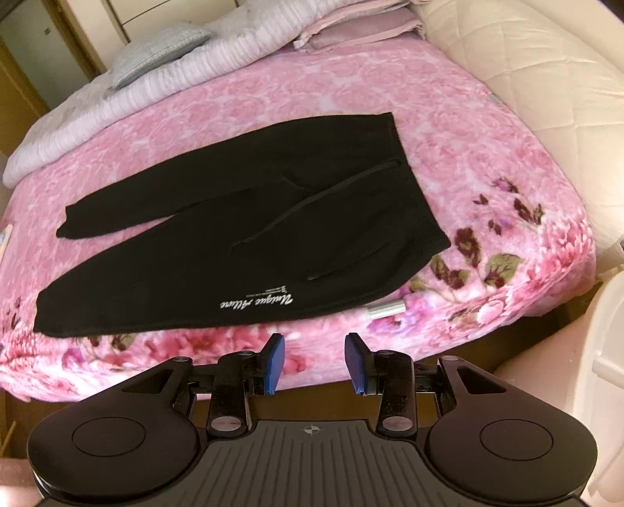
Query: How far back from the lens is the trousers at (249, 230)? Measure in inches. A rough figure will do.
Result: 18 inches
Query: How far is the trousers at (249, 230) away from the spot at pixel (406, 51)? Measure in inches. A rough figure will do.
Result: 29 inches
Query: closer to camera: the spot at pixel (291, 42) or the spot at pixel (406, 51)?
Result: the spot at pixel (406, 51)
